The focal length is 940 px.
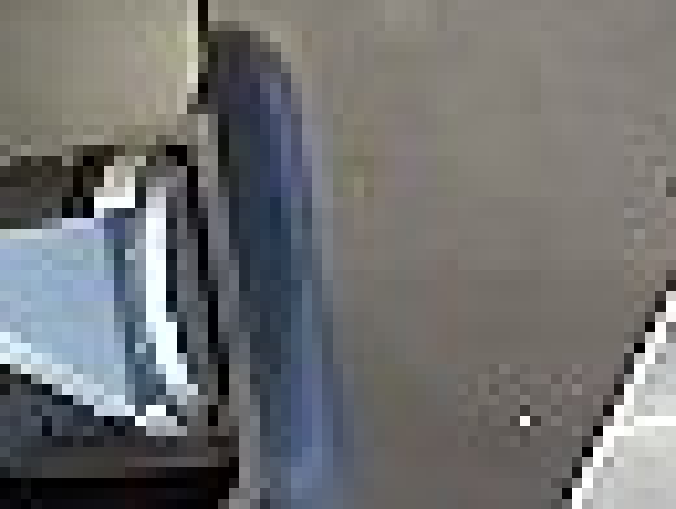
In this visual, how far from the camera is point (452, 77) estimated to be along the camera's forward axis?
1.326ft

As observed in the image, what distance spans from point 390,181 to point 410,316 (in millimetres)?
57

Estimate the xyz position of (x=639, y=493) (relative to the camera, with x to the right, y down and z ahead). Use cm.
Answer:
(20.0, 16.2, 70.5)

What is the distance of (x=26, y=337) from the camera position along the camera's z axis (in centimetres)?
29.3

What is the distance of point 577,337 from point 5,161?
0.991 ft

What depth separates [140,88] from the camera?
1.549 ft

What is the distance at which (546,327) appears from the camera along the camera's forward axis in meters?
0.393

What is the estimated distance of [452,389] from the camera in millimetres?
396

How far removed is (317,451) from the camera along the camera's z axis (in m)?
0.402

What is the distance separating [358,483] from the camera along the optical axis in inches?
15.80

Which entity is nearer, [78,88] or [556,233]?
[556,233]

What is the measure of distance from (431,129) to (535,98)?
4.2cm

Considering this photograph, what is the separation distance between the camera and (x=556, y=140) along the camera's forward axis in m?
0.396

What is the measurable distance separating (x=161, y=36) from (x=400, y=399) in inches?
8.56

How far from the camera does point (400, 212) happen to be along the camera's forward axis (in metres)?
0.404

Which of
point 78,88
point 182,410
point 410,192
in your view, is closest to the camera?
point 182,410

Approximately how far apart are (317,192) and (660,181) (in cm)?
13.2

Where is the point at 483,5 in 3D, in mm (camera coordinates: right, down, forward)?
(59, -105, 404)

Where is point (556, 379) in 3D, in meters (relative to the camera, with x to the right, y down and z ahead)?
(0.082, 0.048, 0.391)

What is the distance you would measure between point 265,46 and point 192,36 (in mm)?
62

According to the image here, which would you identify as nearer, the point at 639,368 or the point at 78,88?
the point at 639,368

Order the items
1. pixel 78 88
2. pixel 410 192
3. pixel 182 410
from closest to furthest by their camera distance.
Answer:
pixel 182 410 < pixel 410 192 < pixel 78 88
